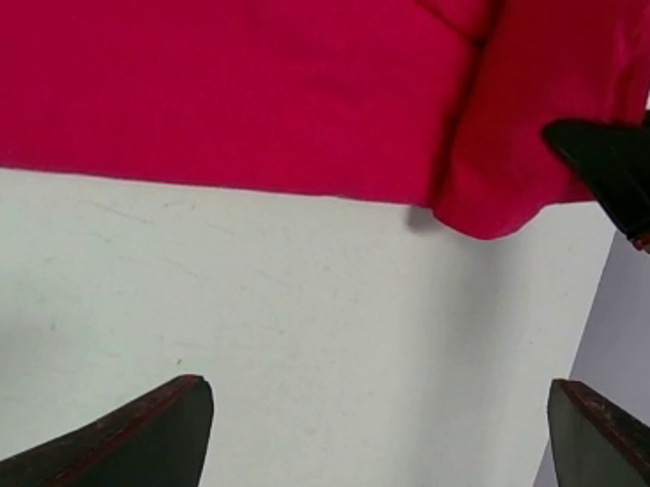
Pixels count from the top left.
0.3 meters: is point (x=143, y=442) farther than that from the camera? True or false? False.
How far does point (x=13, y=364) lie from the point of view of this shot? 0.250 meters.
What's the range from the camera to point (x=290, y=472)? 0.400 meters.
